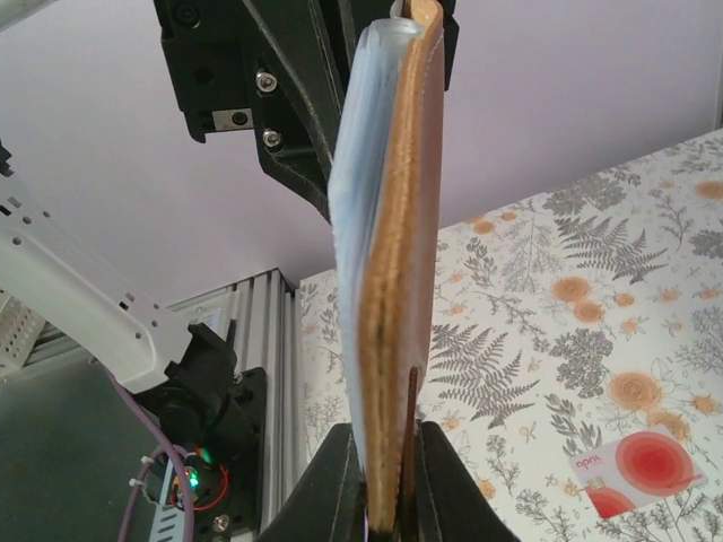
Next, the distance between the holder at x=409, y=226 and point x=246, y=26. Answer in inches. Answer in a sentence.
In the real scene, the holder at x=409, y=226 and point x=246, y=26 are separated by 4.6 inches, point to point.

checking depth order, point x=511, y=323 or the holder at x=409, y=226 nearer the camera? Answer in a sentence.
Between the holder at x=409, y=226 and point x=511, y=323, the nearer to the camera turns out to be the holder at x=409, y=226.

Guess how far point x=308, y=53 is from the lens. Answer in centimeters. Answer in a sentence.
Looking through the camera, point x=308, y=53 is about 13.0 centimeters away.

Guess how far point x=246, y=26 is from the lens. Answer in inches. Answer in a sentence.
The depth of point x=246, y=26 is 5.9 inches.

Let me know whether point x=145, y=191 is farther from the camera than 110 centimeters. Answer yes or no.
No.

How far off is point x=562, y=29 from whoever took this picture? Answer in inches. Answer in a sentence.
Along the camera's viewing axis, point x=562, y=29 is 24.0 inches out.

